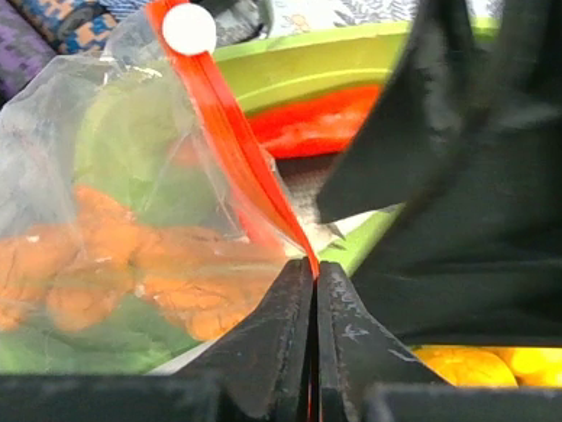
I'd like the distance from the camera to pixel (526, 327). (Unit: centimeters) 16 cm.
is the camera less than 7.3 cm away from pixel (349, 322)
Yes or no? No.
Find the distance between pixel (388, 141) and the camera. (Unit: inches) 9 in.
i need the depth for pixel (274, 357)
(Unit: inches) 3 in.
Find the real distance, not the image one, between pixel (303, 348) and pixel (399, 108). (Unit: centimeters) 16 cm.
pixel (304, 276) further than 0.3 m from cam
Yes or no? No.
